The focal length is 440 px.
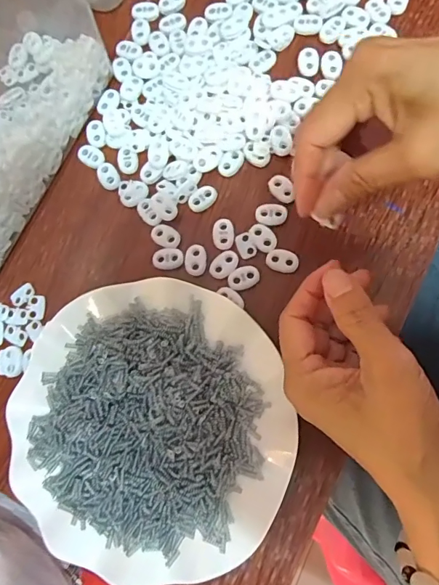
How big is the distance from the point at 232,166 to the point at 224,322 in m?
0.12

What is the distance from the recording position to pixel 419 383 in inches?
8.13

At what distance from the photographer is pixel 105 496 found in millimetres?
278

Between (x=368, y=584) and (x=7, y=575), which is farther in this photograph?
(x=7, y=575)

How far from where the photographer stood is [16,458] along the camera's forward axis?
288mm

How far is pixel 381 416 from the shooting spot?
208 millimetres

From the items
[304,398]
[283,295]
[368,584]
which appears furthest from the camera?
[368,584]

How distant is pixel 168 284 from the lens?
29.4 centimetres

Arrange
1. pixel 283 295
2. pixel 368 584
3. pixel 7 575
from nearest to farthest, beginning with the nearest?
pixel 283 295, pixel 368 584, pixel 7 575

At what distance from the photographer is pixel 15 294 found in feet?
1.09

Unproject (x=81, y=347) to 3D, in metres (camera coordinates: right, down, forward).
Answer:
(-0.095, 0.038, 0.300)

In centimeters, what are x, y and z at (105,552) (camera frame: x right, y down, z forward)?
(-7.2, 16.4, 27.4)

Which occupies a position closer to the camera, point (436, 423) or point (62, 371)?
point (436, 423)

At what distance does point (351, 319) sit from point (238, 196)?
146mm

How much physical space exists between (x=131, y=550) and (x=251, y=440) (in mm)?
99

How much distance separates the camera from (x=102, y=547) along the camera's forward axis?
27.6cm

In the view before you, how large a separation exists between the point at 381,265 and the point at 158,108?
0.21m

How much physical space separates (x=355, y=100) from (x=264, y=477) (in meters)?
0.22

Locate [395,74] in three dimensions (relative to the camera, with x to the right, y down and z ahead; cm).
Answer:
(8.0, -9.9, 19.7)

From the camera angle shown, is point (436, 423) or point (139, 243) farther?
point (139, 243)

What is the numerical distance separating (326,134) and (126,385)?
197 millimetres

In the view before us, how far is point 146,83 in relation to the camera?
347mm

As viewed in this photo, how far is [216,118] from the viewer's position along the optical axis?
0.33 m
